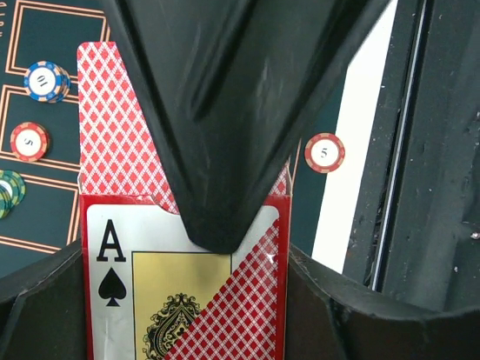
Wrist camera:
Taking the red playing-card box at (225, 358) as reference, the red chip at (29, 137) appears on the left side in the photo.
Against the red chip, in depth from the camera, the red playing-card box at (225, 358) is closer.
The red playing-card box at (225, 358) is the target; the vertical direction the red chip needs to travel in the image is down.
